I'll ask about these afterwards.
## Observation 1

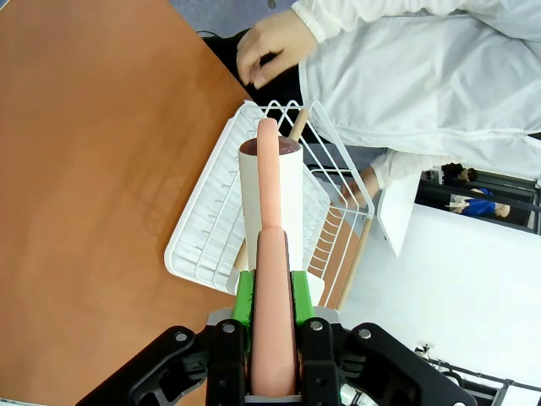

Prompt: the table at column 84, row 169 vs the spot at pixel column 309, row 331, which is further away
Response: That would be the table at column 84, row 169.

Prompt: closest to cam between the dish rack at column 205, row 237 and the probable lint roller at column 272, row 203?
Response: The probable lint roller is closer.

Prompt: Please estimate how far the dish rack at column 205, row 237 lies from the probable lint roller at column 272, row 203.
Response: Around 0.36 m.

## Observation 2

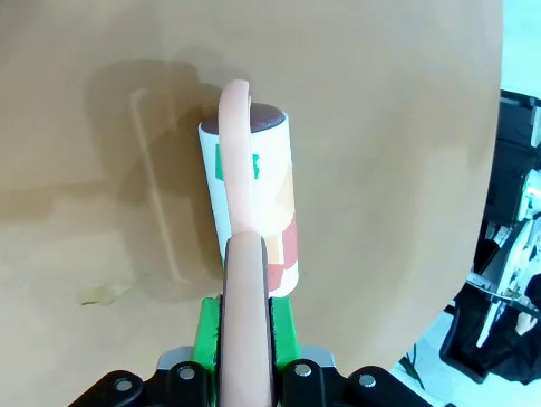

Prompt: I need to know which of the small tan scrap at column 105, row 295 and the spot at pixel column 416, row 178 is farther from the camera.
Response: My answer is the spot at pixel column 416, row 178.

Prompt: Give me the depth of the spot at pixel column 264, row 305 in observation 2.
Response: 0.13 m from the camera.

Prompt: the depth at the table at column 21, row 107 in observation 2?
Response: It's about 0.13 m away.

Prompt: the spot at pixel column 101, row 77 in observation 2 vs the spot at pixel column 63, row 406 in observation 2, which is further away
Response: The farther one is the spot at pixel column 63, row 406 in observation 2.

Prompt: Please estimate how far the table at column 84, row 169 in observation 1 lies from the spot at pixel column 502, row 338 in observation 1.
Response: 1.75 m

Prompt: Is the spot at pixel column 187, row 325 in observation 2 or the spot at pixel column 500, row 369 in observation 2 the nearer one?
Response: The spot at pixel column 187, row 325 in observation 2 is closer to the camera.

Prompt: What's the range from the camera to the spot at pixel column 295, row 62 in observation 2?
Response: Estimated at 0.22 m.

